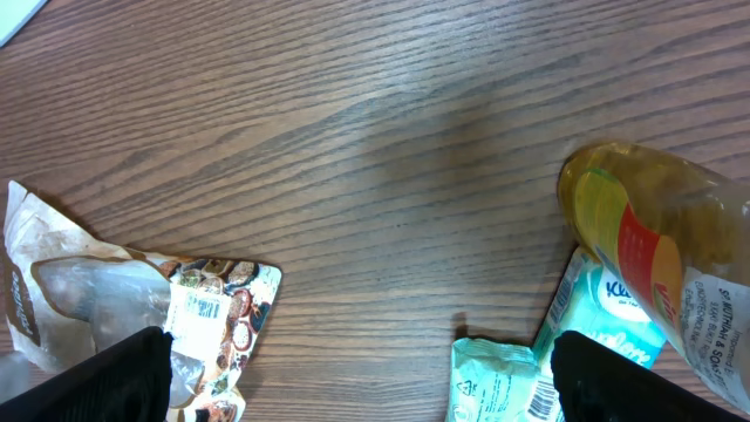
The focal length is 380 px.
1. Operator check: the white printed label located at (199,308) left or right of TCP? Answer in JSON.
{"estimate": "left"}
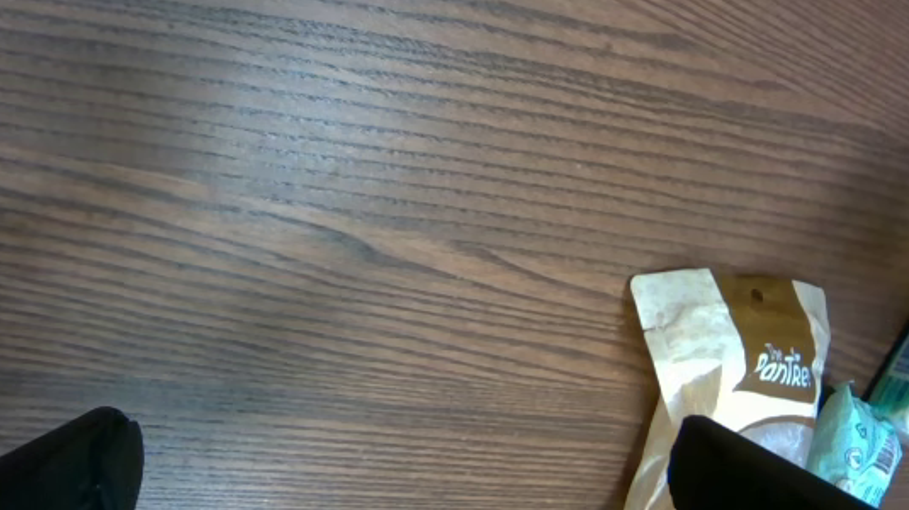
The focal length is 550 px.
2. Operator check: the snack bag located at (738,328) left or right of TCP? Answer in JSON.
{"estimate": "right"}
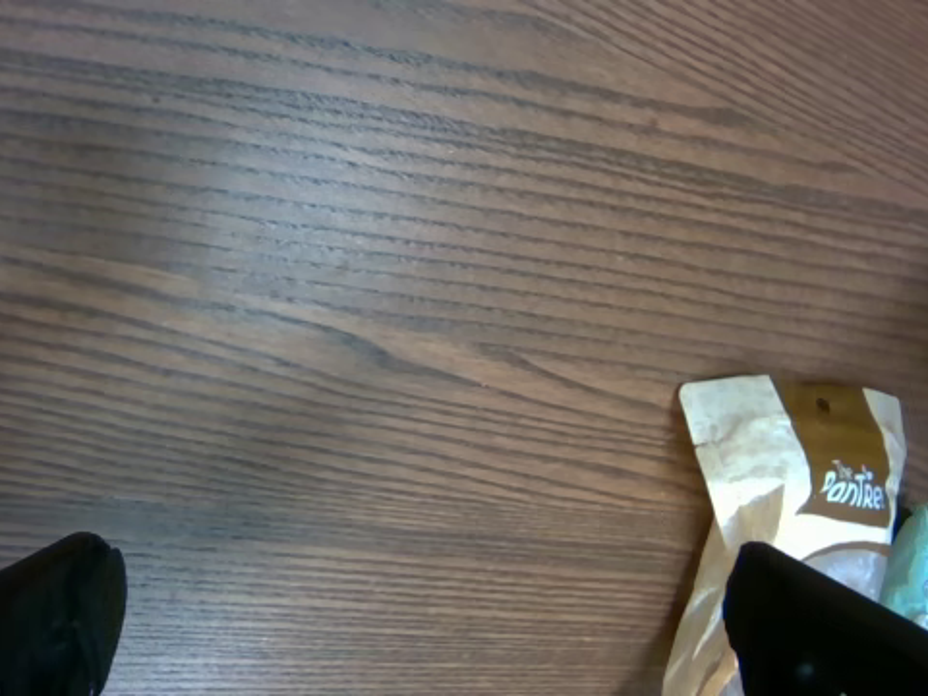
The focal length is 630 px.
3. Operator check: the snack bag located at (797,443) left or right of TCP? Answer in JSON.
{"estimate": "right"}
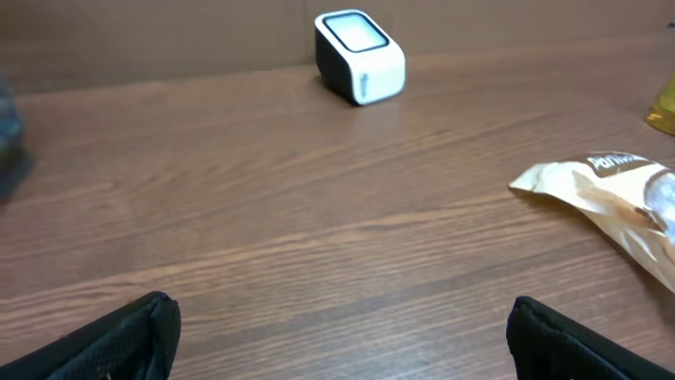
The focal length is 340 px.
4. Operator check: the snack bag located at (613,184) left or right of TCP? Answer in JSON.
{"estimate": "right"}
